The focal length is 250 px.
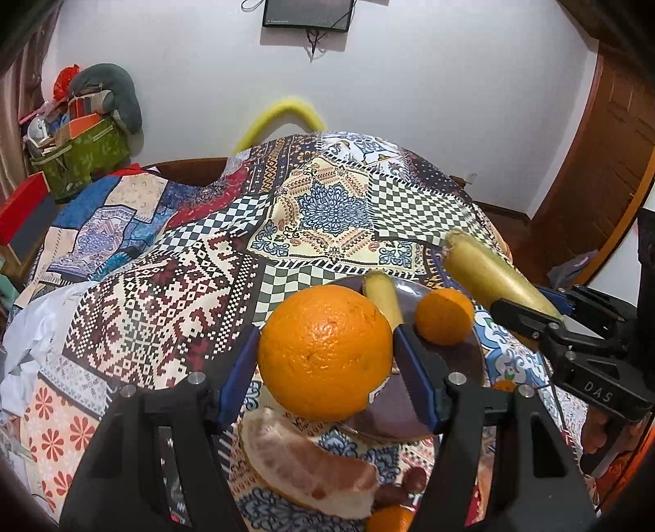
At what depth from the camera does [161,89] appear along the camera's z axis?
87.0cm

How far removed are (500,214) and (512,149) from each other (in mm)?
619

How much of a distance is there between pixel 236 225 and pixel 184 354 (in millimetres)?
172

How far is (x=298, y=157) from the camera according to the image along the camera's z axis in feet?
1.57

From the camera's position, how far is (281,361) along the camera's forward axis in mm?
94

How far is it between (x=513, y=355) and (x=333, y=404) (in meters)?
0.26

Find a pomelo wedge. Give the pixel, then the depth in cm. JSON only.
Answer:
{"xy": [307, 470], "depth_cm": 13.0}

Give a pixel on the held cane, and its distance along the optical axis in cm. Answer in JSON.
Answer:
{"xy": [491, 278], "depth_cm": 14.2}

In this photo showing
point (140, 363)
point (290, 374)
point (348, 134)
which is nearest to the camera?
point (290, 374)

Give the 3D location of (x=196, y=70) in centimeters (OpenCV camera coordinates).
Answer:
(-66.1, -97.1, 85.3)

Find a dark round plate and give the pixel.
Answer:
(454,368)

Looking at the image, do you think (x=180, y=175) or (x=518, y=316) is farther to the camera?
(x=180, y=175)

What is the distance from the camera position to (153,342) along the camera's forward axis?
0.611 feet

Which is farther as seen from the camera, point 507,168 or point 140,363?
point 507,168

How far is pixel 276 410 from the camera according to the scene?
0.563ft

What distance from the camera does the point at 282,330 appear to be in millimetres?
100

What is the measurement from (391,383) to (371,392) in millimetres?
122

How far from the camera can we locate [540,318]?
4.27 inches

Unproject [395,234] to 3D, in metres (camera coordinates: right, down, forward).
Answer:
(0.098, -0.043, 0.356)

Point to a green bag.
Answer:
(82, 152)

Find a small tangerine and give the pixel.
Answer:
(389,520)

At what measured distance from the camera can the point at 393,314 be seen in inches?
8.87

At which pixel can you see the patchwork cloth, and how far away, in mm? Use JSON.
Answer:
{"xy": [172, 294], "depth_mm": 219}
